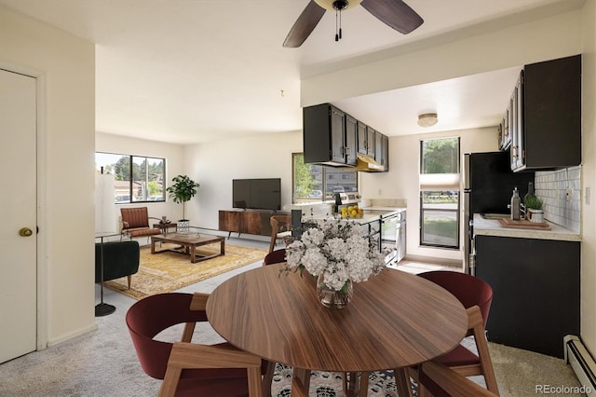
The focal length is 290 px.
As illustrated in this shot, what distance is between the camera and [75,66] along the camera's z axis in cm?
249

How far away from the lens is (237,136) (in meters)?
7.34

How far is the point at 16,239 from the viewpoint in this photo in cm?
218

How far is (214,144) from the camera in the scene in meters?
8.05

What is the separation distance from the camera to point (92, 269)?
2621 mm

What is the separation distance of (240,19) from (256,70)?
96cm

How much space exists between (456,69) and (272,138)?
4.98 meters

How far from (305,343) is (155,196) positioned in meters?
7.77

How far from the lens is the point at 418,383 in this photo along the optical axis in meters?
1.21

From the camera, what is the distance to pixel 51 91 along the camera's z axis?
91.7 inches

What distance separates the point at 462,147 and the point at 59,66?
5.20 m

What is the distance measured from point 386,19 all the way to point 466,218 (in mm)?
2816

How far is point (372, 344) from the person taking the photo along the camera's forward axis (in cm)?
98

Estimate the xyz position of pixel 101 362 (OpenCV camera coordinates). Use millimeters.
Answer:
(-1445, 1205, 2150)

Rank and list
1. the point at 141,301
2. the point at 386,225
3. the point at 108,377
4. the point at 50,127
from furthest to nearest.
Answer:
the point at 386,225, the point at 50,127, the point at 108,377, the point at 141,301

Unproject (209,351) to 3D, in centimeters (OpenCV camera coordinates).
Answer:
(-31, 54, 103)

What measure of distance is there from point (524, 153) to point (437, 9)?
1266 millimetres

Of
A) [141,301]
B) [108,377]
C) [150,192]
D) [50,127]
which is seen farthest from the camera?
[150,192]

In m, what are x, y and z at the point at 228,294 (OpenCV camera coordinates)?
(-0.35, 0.48, 1.46)

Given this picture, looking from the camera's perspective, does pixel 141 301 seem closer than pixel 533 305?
Yes

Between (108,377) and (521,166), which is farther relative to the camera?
(521,166)

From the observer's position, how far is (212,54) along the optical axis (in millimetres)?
2830
